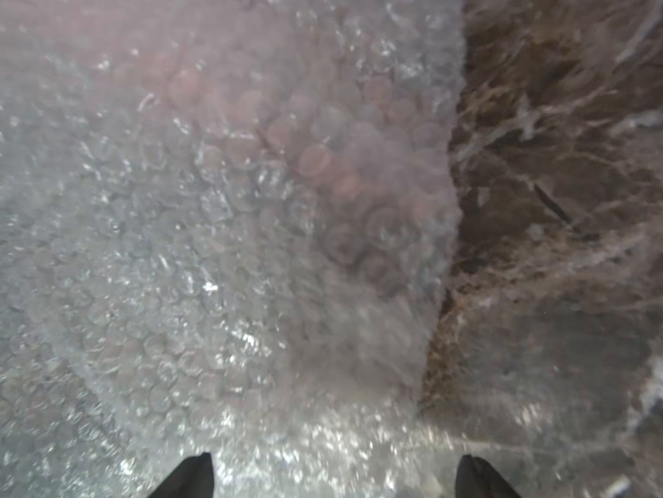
Input: How big a vertical shift, in the gripper frame, aims the gripper at the bubble wrap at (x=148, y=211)? Report lengths in cm.
Output: 4.5 up
Input: What lateral offset separates the bubble wrap from the gripper's fingertips? Report lengths in cm.
Output: 7.6 to the left
Input: What is the forward (approach-axis) distance from the jaw tips to the bubble wrap? Report lengths in cm.
Output: 7.5
